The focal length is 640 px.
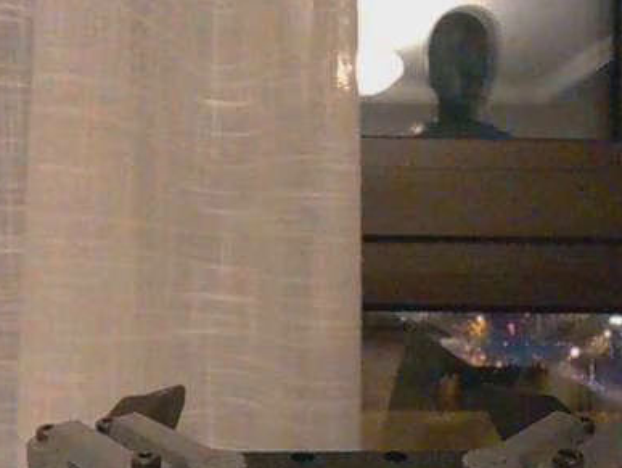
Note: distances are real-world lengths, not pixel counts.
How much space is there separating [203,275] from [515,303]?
26.5 cm

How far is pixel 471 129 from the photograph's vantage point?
0.516m

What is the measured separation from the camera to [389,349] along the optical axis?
0.509 m

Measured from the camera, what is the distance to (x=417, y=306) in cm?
49.1

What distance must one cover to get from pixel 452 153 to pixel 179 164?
9.05 inches

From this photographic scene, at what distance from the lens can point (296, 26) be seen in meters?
0.335

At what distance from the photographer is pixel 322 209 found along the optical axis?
0.321 m

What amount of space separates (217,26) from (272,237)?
0.124 m

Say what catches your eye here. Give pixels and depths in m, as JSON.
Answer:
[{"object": "curtain", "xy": [76, 147], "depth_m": 0.286}]

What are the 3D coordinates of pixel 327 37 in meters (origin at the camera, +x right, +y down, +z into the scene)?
(0.008, -0.100, 0.327)

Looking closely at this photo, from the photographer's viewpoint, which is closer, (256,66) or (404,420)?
(256,66)

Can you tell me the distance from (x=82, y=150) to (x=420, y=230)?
272 mm

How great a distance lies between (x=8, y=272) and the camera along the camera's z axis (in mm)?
330

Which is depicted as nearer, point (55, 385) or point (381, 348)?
point (55, 385)

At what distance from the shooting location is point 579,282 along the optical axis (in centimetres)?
48.9

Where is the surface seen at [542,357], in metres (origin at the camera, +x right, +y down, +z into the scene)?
(0.187, 0.100, 0.512)

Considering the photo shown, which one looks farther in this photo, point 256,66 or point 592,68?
point 592,68

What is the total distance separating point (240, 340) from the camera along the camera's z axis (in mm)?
336
